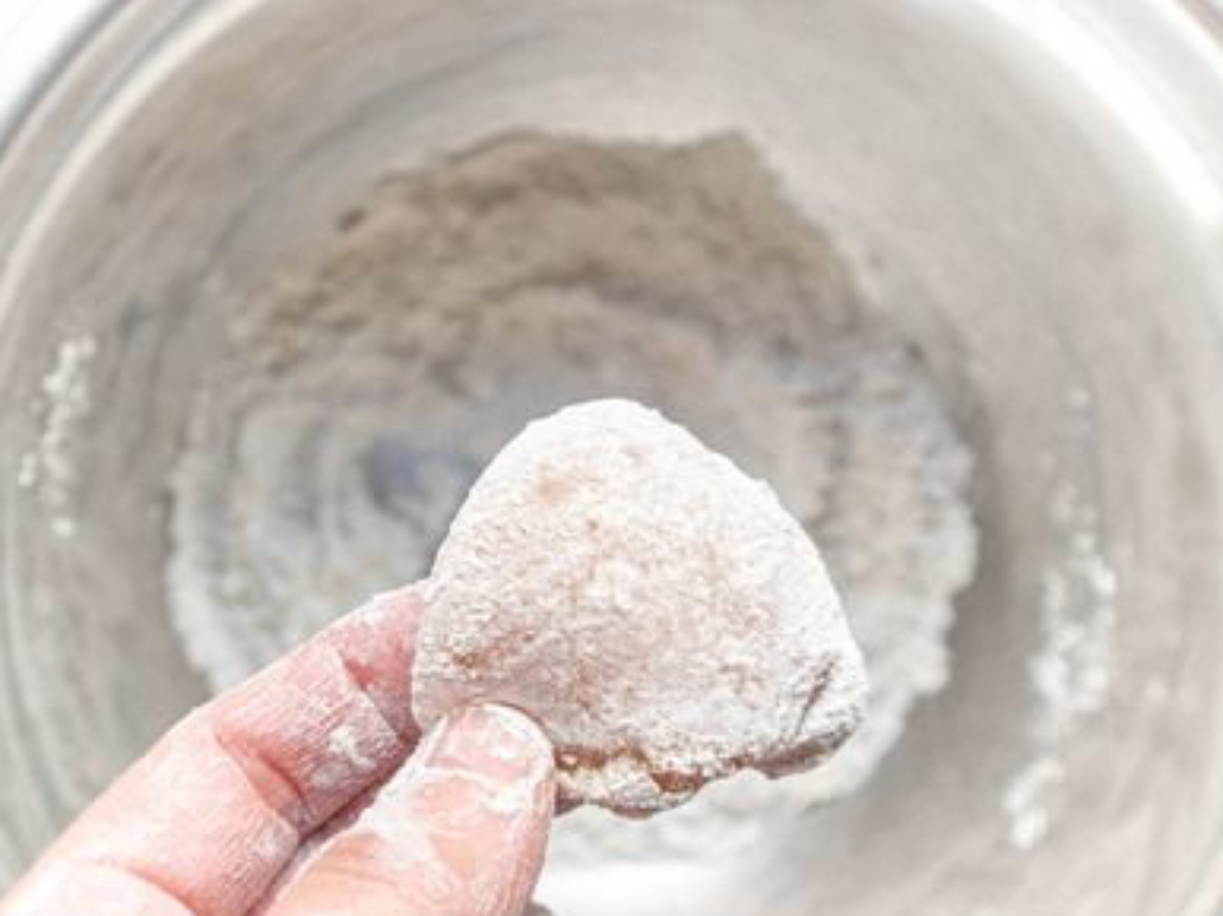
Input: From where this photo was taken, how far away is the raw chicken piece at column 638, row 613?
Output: 12.4 inches.
